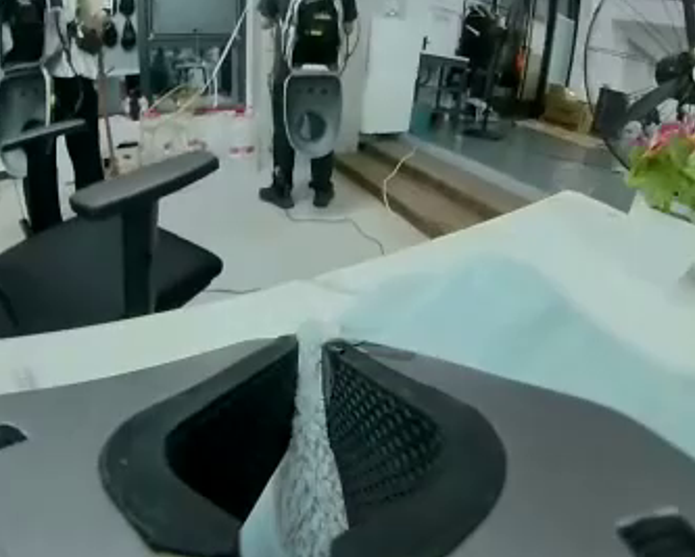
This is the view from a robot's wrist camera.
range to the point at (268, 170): 228.7cm
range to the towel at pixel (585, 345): 19.2cm
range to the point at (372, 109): 241.2cm
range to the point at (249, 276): 136.8cm
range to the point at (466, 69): 273.8cm
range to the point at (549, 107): 426.8cm
